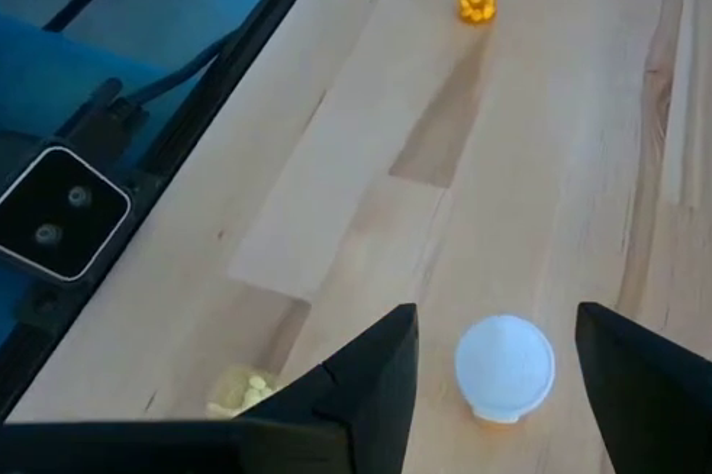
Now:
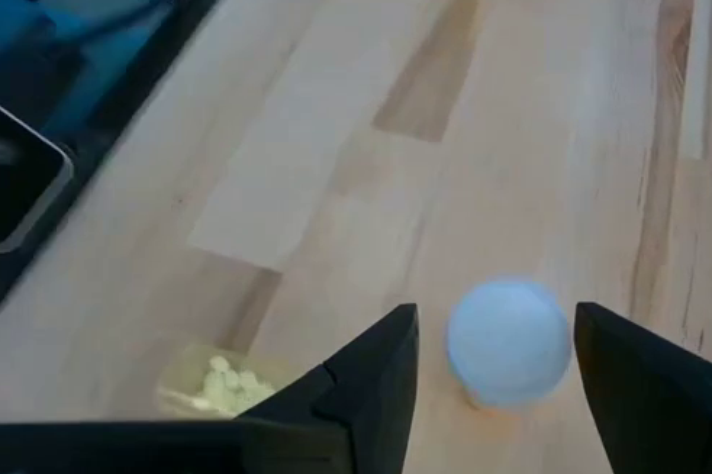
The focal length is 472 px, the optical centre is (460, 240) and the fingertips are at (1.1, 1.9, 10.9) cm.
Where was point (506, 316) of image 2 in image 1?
[504, 343]
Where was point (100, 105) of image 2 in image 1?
[154, 152]
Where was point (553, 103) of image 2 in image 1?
[548, 153]
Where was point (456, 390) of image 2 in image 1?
[459, 408]
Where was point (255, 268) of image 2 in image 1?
[288, 298]
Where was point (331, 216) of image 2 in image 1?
[353, 252]
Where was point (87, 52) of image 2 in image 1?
[147, 109]
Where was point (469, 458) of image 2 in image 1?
[469, 467]
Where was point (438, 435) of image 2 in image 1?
[443, 447]
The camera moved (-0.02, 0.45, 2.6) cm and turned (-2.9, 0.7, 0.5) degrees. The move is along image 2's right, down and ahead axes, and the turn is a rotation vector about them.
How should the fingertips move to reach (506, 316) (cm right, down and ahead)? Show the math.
Match in image 1: (504, 343)
Lens distortion: small
With the camera's turn undone = (504, 343) rotated by (2.9, -0.7, -0.5) degrees = (499, 318)
Disparity in x = 499 - 506 = -7 px, too small to triangulate
Depth ~ 11.6 cm
Right of the camera = (x - centre x) * depth / focal length = (506 - 460) * 11.6 / 472 = 1.1 cm
Down from the camera = (y - centre y) * depth / focal length = (316 - 240) * 11.6 / 472 = 1.9 cm
Offset = (right, down, depth) - fingertips = (1.1, 1.9, 11.6) - (1.1, 1.9, 10.9) = (0.0, 0.0, 0.7) cm
Between the fingers? maybe
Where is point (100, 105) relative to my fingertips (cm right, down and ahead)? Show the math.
Match in image 1: (154, 152)
Lens distortion: small
With the camera's turn undone = (154, 152) rotated by (2.9, -0.7, -0.5) degrees = (142, 129)
Disparity in x = 142 - 100 = 42 px
Pixels from centre = 142 - 460 = -318 px
Depth = (focal length * move right - pixels from centre * move ahead) / disparity = (472 * (-0.02) - (-318) * 2.6) / 42 = (-9.44 - (-826.8)) / 42 = 817.36 / 42 = 19.5 cm
Right of the camera ~ -15.1 cm
Down from the camera ~ -5.7 cm
Offset = (right, down, depth) - fingertips = (-15.1, -5.7, 19.5) - (1.1, 1.9, 10.9) = (-16.2, -7.6, 8.6) cm
Between the fingers? no
